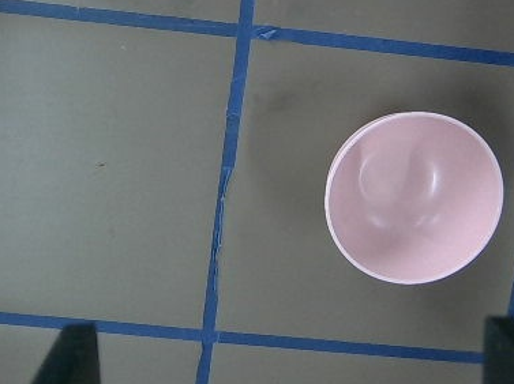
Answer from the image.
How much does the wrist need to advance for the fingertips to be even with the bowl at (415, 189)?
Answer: ~313mm
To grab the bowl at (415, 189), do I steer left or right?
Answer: right
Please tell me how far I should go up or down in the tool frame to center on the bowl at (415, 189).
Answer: down 37mm
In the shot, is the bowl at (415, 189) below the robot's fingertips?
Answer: no
